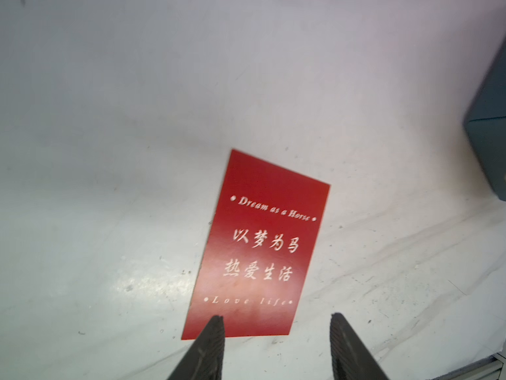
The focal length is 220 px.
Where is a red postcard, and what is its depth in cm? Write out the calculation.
Pixel: (271, 202)
Opposite edges: (235, 336), (281, 167)
Size in pixels = √((281 − 235)² + (336 − 167)²) = 175 px
Physical size ≈ 13.8 cm
Distance from the camera = focal length × physical size ÷ size in pixels = 220 × 13.8 ÷ 175 = 17.3 cm
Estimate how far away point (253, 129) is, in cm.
16.3
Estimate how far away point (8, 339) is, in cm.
12.1
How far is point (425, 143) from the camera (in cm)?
25.8
